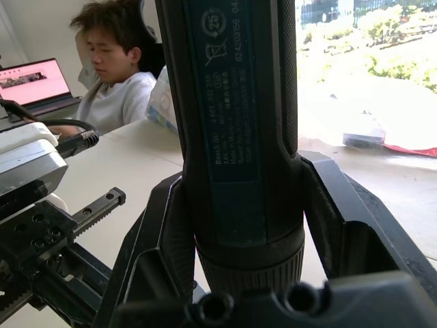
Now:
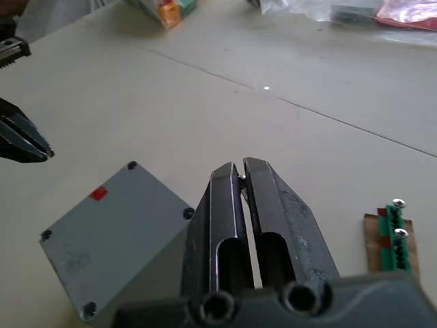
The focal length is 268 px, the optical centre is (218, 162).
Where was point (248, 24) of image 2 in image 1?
hidden
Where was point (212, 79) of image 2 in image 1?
hidden
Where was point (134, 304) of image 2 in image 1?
on the gripper
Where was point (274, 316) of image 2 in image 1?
on the gripper
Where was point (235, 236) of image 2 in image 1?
on the gripper
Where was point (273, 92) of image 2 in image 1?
hidden
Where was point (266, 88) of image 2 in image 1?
hidden
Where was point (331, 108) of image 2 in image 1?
hidden
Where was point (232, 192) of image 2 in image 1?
on the gripper
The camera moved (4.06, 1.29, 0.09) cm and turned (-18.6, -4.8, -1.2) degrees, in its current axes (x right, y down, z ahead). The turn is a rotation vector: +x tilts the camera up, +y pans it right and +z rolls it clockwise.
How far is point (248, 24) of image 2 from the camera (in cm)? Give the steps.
Match in image 1: hidden, so can't triangulate
Estimated depth ≈ 42.7 cm
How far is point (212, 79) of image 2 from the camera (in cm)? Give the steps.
Match in image 1: hidden, so can't triangulate
Estimated depth ≈ 34.2 cm
